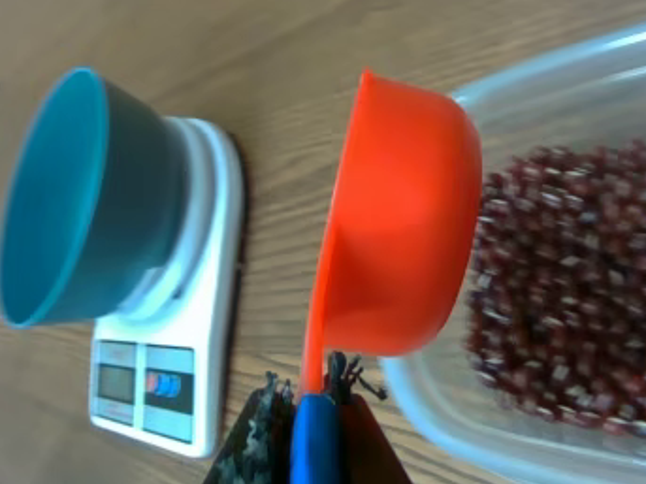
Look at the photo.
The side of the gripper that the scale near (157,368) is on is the left.
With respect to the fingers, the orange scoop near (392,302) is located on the right.
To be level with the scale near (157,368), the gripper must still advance 24.1 cm.
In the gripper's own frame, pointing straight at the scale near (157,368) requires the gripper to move down.
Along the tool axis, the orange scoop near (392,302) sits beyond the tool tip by 2.3 cm.
